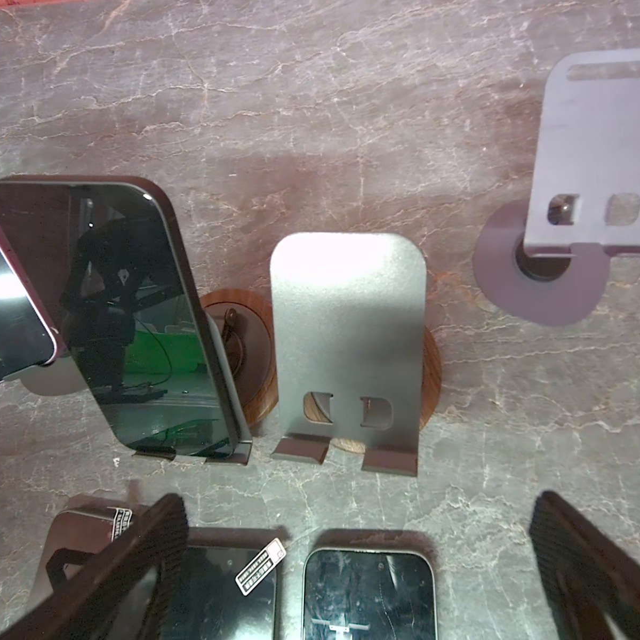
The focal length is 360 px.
claw tip to the tag near column 262, row 565 distance	142 mm
the phone stand near column 614, row 105 from gripper fingertips	188 mm
